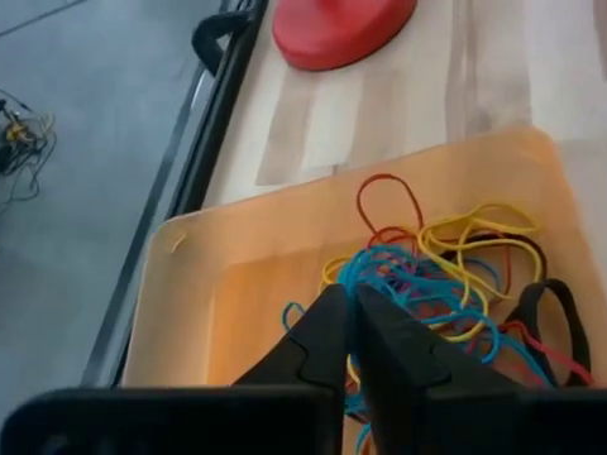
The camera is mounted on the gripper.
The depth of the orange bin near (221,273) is 12.9 inches.
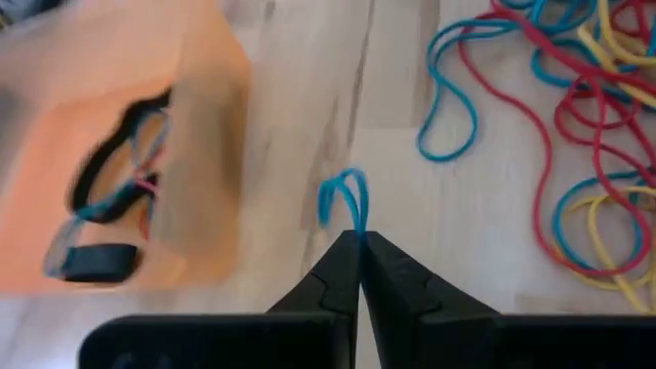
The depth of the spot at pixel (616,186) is 5.7 inches.
